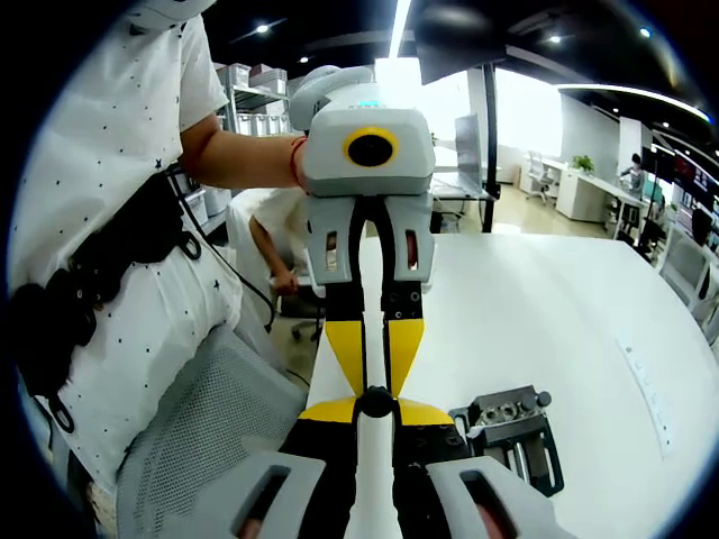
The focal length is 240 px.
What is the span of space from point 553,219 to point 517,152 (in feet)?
5.947

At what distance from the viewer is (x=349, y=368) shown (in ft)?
0.418

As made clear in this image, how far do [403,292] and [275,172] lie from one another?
216 millimetres

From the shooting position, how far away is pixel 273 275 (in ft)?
2.802

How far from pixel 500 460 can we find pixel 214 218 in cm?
183.2

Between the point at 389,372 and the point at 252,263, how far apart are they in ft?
2.748

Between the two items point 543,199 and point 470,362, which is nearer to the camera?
point 470,362

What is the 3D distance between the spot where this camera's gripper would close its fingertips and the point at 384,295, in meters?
0.057

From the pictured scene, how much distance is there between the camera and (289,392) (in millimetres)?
286

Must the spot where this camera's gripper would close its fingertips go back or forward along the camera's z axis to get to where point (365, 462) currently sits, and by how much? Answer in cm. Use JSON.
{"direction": "forward", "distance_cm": 9.5}

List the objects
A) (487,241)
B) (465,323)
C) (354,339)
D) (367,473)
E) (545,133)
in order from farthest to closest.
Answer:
(545,133) → (487,241) → (465,323) → (367,473) → (354,339)

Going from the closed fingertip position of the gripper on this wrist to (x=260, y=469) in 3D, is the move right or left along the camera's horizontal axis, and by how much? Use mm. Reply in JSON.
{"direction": "left", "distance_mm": 34}

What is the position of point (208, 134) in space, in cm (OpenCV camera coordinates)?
(-23.5, -21.9, 23.4)

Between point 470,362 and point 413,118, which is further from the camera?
point 470,362

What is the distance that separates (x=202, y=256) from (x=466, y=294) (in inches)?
17.18

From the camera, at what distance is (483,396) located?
23.0 centimetres

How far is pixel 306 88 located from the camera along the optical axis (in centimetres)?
9.7

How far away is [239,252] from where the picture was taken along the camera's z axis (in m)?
0.792

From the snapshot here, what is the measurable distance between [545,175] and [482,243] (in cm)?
406.3

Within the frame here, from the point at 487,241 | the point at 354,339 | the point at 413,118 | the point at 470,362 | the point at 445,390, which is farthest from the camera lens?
the point at 487,241

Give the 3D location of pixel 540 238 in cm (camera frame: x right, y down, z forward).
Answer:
(54.0, -14.6, 60.4)

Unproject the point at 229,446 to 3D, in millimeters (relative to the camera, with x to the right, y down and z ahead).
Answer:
(-156, 180, 185)

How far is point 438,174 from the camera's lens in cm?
83.1

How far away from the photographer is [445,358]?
1.083 feet

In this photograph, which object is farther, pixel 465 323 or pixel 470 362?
pixel 465 323

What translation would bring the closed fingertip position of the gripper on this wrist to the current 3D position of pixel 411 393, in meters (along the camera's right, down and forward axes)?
(0.051, 0.084, 0.166)

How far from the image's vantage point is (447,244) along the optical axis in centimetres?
60.5
